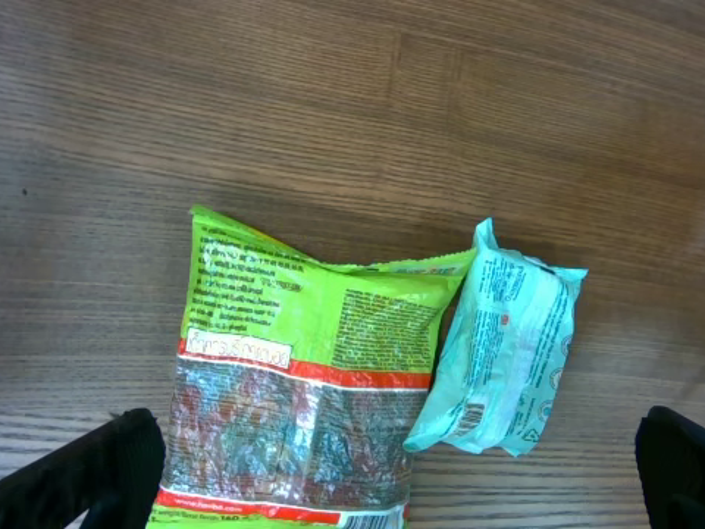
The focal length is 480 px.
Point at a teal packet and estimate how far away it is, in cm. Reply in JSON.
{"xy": [504, 357], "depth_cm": 25.0}
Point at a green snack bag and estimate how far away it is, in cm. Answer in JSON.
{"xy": [307, 338], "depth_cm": 22.9}
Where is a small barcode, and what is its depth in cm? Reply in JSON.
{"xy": [475, 410], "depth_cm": 24.6}
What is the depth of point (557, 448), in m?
0.303
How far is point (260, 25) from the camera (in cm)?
24.5
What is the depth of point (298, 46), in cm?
25.0
